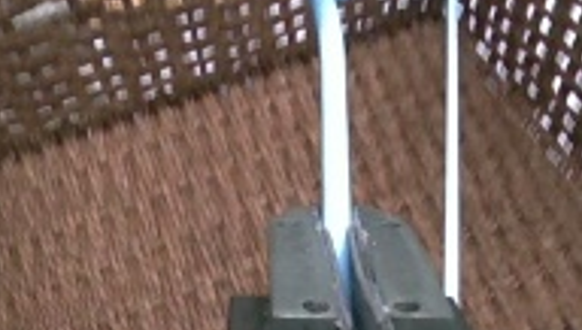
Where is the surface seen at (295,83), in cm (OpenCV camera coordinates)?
(0.2, -4.0, 33.0)

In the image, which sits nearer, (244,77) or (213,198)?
(213,198)

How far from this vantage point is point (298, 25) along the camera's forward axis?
0.325 meters

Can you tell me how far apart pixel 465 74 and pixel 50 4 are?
0.622ft

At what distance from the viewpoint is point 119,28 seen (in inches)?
11.59

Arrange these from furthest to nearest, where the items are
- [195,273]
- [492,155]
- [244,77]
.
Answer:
[244,77] > [492,155] > [195,273]

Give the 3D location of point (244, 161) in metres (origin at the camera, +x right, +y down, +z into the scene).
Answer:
(-0.022, -0.001, 0.303)

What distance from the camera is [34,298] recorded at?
26.8 centimetres

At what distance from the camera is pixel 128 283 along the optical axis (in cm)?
26.8

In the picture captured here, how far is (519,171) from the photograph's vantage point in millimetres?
284

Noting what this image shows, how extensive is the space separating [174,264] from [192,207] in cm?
2.9

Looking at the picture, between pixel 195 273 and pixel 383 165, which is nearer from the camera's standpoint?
pixel 195 273

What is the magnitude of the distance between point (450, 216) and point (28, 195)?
0.189 metres

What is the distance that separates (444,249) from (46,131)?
0.193 metres

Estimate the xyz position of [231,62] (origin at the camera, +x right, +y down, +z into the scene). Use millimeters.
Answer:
(-29, -50, 326)

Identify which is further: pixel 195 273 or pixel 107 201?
pixel 107 201

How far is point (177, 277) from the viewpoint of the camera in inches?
10.57

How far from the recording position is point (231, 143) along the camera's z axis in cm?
31.0

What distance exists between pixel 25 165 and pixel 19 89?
37mm

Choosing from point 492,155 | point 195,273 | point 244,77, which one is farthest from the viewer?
point 244,77

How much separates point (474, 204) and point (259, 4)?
5.22 inches

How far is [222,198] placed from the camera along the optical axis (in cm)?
29.1

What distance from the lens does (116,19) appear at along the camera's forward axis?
29.1 cm
